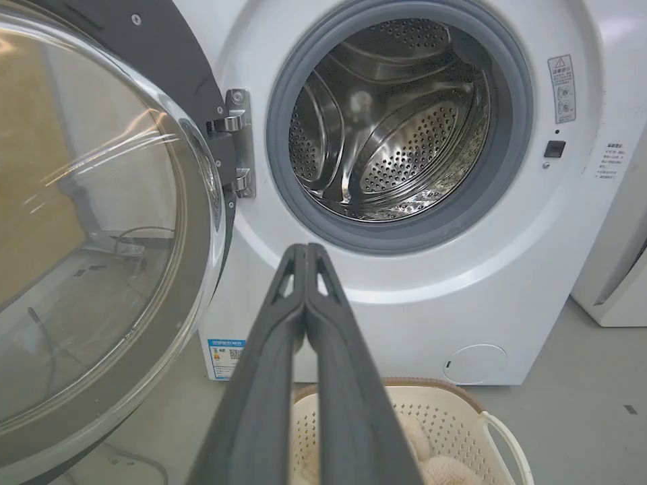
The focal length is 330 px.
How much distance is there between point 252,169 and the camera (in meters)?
0.44

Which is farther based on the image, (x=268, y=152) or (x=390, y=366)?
(x=390, y=366)

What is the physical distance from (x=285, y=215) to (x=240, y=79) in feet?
0.61

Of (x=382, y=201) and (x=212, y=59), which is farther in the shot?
(x=382, y=201)

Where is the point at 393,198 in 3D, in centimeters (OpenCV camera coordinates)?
(16.7, -10.6, 79.7)

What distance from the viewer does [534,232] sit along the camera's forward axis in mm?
479

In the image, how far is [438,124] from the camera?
0.73m

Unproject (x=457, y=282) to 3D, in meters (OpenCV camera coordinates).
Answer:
(0.209, 0.063, 0.523)

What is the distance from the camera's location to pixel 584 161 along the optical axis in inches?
16.55

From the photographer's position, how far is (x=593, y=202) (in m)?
0.45

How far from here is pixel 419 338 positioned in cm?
57.2

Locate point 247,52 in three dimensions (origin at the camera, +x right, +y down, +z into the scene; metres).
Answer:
(-0.089, -0.222, 0.372)

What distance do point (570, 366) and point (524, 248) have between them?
0.43 meters

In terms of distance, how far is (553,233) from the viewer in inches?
18.47

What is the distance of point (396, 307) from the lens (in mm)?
536

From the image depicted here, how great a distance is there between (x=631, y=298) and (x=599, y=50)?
66.4 cm

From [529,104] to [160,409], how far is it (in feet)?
2.55

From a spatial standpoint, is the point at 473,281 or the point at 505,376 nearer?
the point at 473,281

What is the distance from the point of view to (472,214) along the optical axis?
0.48 meters

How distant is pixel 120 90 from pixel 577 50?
472 millimetres

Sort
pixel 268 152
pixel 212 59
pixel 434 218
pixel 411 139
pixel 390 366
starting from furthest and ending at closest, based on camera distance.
1. pixel 411 139
2. pixel 390 366
3. pixel 434 218
4. pixel 268 152
5. pixel 212 59

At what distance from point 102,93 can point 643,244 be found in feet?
3.24

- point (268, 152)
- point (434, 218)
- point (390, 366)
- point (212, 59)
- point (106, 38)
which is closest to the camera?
point (106, 38)
